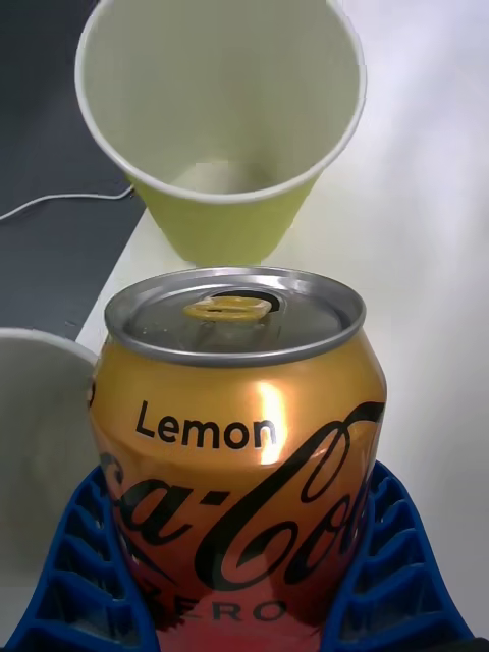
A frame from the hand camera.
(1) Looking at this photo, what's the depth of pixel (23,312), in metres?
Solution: 1.257 metres.
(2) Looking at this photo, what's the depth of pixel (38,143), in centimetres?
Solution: 138.6 centimetres.
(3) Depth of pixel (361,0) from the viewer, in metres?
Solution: 0.594 metres.
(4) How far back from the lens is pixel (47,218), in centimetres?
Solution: 133.0 centimetres.
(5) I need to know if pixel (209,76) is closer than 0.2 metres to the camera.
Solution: No.
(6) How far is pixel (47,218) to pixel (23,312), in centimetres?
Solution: 32.7 centimetres.
